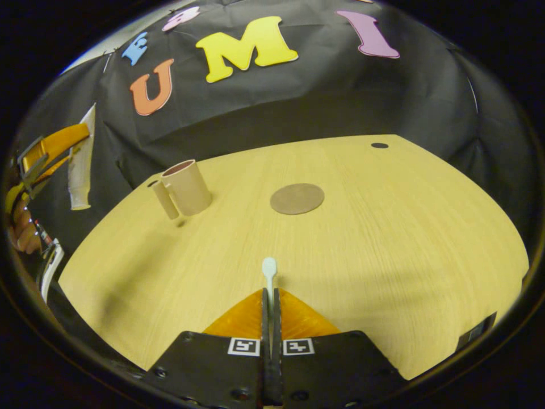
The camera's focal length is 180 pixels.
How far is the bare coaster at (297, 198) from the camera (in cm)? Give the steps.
Physical span: about 10.0 cm
Edges: (269, 203), (324, 194)
Apparent span = sqrt((324 - 269)^2 + (203 - 194)^2) = 56 px
Distance = focal length * physical span / apparent span = 180 * 10.0 / 56 = 32.1 cm
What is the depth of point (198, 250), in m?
0.261
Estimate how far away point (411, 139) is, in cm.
51.0
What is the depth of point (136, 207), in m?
0.482
